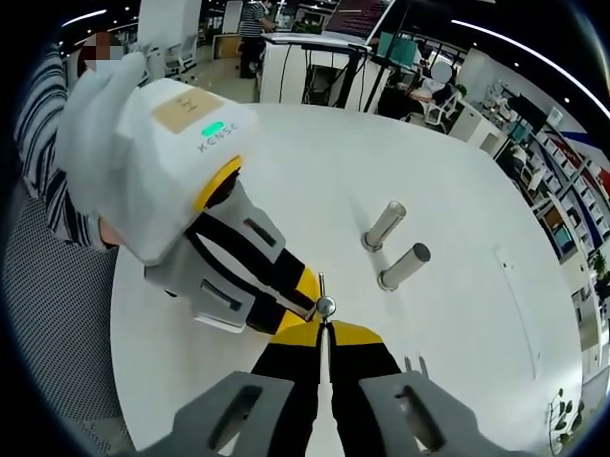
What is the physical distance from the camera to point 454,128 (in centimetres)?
253.4

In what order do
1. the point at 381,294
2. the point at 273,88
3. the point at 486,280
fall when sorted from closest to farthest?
the point at 381,294 < the point at 486,280 < the point at 273,88

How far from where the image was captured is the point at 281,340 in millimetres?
84

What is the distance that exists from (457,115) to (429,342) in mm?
3829

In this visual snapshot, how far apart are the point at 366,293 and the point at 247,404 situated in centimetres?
17.7

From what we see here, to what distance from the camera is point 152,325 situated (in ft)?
0.465

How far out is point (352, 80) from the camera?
24.74 inches

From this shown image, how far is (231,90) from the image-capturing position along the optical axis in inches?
88.36

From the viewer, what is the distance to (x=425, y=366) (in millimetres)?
157

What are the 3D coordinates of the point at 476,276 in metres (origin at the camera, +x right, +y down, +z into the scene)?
(0.258, 0.073, 0.236)

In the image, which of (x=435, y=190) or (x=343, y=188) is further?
(x=435, y=190)

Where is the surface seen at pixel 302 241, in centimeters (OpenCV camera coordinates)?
(-0.3, 1.4, 22.4)

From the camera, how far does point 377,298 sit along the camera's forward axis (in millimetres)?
198

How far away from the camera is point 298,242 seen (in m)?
0.222

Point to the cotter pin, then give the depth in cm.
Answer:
[326, 306], 12.4 cm

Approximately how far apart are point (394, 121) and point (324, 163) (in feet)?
1.168

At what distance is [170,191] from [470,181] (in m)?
0.596

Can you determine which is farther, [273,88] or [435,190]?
[273,88]
